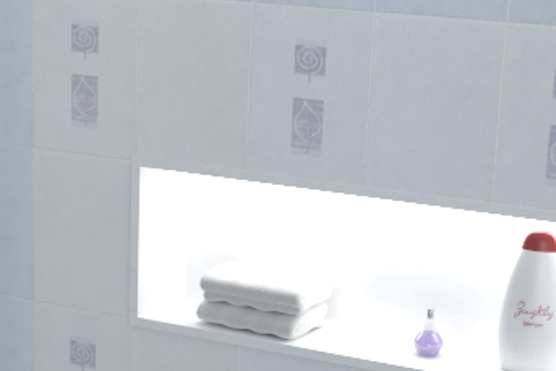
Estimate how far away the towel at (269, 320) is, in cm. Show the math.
Endpoints: (198, 318), (324, 322)
Physical span ≈ 26.0 cm
Span in pixels = √((324 − 198)² + (322 − 318)²) = 126 px
Focal length ≈ 1440 px
Depth = focal length × physical span ÷ span in pixels = 1440 × 26.0 ÷ 126 = 297.1 cm
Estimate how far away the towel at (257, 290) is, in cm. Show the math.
Endpoints: (201, 277), (332, 292)
Physical span ≈ 27.0 cm
Span in pixels = √((332 − 201)² + (292 − 277)²) = 132 px
Depth = focal length × physical span ÷ span in pixels = 1440 × 27.0 ÷ 132 = 294.5 cm
